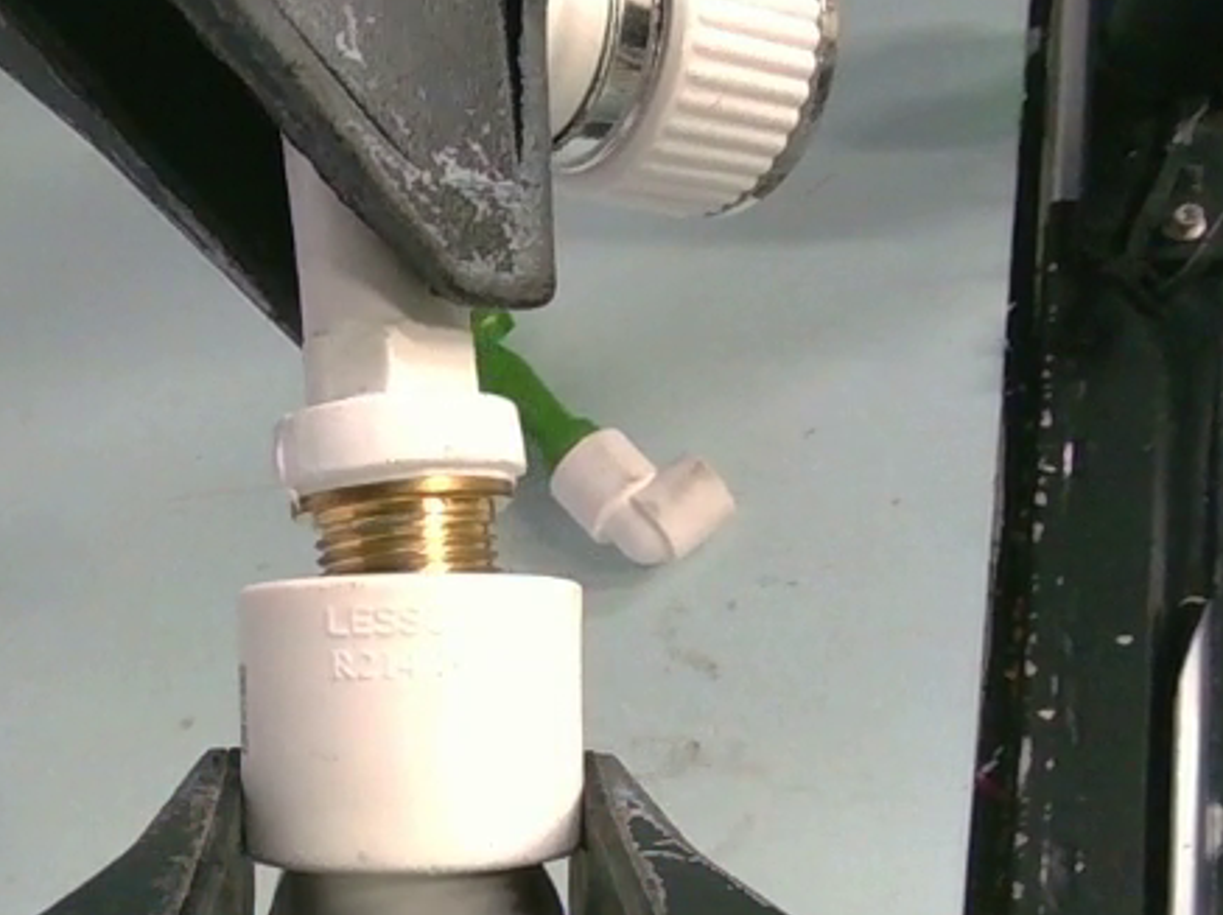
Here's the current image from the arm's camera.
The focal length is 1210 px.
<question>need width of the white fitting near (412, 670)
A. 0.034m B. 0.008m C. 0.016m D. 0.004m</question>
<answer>A.</answer>
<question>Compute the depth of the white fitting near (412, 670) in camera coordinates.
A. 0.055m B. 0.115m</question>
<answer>B.</answer>
